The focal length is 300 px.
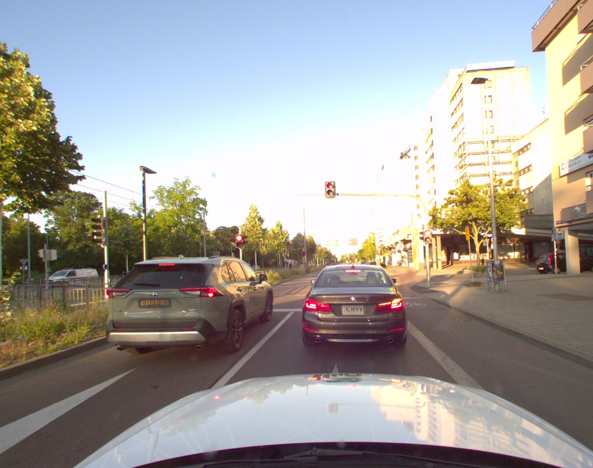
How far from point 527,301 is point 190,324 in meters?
9.09

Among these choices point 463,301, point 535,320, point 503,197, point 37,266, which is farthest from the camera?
point 37,266

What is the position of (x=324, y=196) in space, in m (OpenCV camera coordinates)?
(1.66, -2.03, 16.84)

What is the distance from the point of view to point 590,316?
5713 millimetres

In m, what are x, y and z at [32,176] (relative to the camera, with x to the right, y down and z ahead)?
(-5.99, -1.25, 7.87)

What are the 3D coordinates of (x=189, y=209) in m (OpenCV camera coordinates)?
(-22.69, -4.90, 69.41)

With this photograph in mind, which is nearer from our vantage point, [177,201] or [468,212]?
[468,212]

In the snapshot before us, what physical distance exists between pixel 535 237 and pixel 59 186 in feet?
148

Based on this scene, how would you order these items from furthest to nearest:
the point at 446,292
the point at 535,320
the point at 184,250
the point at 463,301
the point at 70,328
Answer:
the point at 184,250, the point at 446,292, the point at 463,301, the point at 70,328, the point at 535,320

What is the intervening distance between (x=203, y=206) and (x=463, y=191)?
61.4 metres

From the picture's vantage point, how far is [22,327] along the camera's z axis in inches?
248

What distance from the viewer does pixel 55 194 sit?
7614 mm

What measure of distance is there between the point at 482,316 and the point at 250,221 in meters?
21.9

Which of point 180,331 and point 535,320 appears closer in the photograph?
point 180,331

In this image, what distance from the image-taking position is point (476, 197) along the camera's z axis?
33748 mm

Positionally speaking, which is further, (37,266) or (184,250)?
(37,266)

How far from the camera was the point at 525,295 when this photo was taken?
9.25m

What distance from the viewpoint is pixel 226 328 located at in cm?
491

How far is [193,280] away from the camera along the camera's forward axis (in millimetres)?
4719

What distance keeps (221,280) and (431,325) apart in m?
4.76

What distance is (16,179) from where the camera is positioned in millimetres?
6710

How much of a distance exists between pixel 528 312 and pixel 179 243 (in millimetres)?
37506

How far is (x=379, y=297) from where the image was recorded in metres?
4.43
